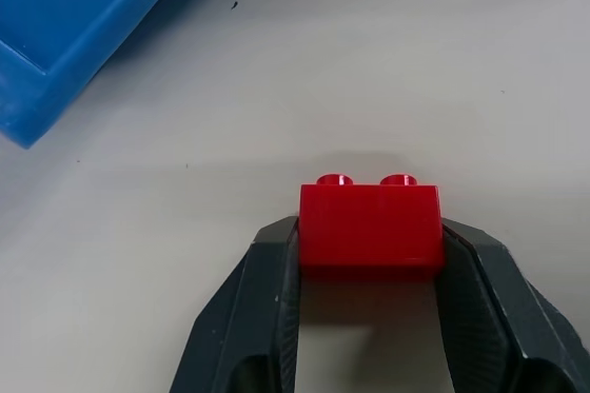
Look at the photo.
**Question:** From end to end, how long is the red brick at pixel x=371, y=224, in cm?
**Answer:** 3.2 cm or so.

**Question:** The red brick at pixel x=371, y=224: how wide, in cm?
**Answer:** Looks like 2.2 cm.

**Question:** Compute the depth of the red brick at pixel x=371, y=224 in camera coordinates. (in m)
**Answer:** I'd say 0.093 m.

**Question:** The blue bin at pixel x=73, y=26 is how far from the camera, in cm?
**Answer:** The blue bin at pixel x=73, y=26 sits about 9.5 cm away.

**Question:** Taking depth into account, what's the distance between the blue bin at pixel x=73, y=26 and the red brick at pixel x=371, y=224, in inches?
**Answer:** Straight line: 3.2 in.

